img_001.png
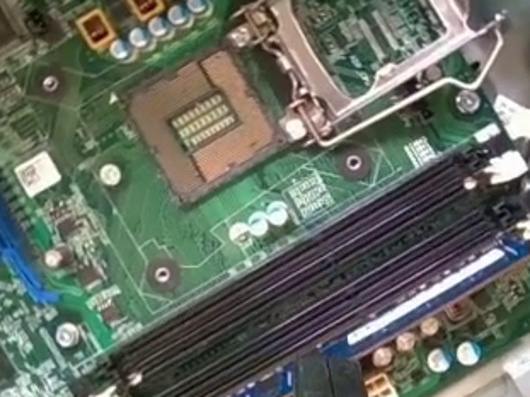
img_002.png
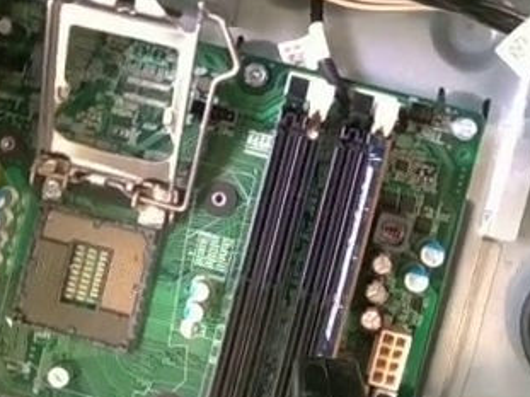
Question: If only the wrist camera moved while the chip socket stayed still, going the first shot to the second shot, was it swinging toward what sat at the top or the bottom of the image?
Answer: The top

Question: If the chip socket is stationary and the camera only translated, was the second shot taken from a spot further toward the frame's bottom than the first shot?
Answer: No

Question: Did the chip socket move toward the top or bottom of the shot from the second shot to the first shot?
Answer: Top

